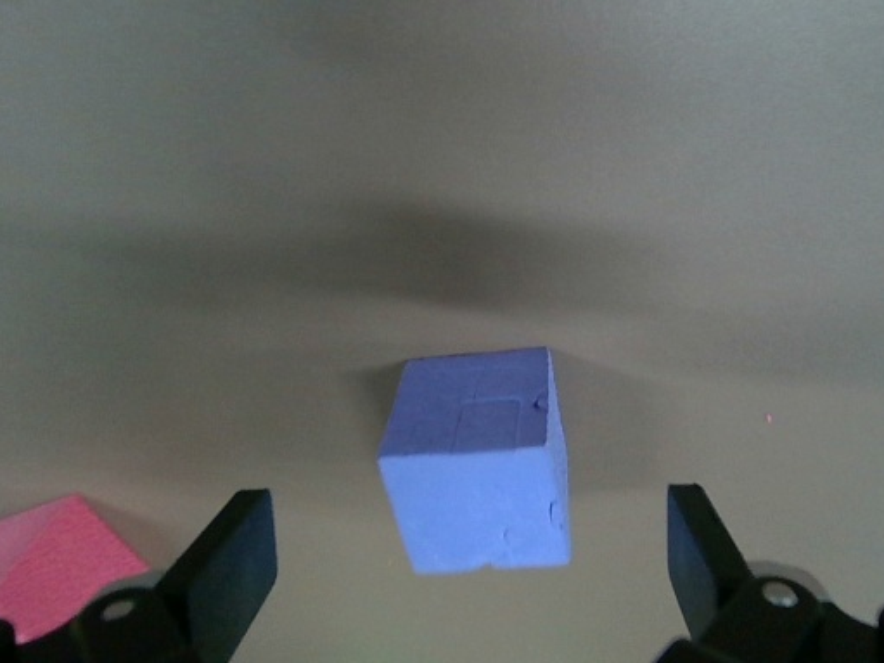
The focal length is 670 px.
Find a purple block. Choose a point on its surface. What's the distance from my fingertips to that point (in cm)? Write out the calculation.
Where the fingertips would meet: pixel (471, 494), depth ≈ 16.4 cm
Purple block: pixel (474, 457), depth ≈ 22.3 cm
Forward = object depth - fingertip depth = 22.3 - 16.4 = 5.9 cm
Right of the fingertips ≈ -0.3 cm
Down from the fingertips ≈ 0.9 cm
Distance = √(forward² + right² + down²) = √(5.9² + (-0.3)² + 0.9²) = 6.0 cm
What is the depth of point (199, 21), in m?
0.22
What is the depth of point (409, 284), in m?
0.26
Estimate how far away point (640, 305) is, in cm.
26.1
